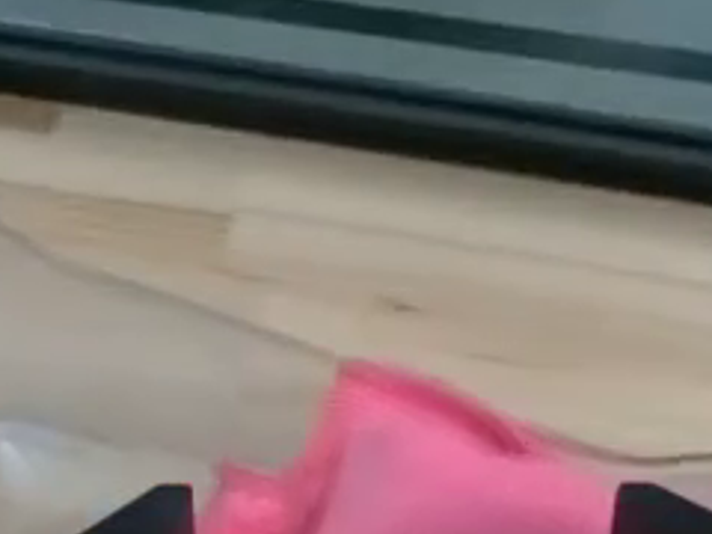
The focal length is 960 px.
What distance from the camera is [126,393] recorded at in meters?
0.295

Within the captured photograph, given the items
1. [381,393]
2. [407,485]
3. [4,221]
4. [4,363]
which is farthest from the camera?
[4,221]

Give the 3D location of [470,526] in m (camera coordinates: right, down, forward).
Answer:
(0.019, 0.043, 0.157)

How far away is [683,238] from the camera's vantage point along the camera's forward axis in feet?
1.097

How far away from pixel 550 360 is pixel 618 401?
2.5cm

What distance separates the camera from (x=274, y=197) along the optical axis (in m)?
0.342

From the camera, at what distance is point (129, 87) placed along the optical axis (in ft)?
1.186

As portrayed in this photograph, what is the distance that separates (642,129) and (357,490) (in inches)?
8.78

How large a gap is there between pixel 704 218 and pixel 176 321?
0.186 meters

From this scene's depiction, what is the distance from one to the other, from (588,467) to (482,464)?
0.130 meters

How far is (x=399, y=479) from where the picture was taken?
167mm

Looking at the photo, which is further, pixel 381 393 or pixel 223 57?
pixel 223 57

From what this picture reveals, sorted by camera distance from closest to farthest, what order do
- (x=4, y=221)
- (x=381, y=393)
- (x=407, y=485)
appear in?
(x=407, y=485)
(x=381, y=393)
(x=4, y=221)

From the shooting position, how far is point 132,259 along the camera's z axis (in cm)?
32.5

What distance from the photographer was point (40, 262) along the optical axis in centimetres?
32.4

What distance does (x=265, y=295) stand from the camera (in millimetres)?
317

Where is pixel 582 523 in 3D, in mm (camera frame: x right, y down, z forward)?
(37, 42, 155)

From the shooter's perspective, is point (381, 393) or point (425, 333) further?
point (425, 333)

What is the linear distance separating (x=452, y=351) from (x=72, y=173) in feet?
0.499

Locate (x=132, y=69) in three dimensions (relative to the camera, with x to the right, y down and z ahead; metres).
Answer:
(-0.083, -0.073, 0.361)

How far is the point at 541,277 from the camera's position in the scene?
324 millimetres
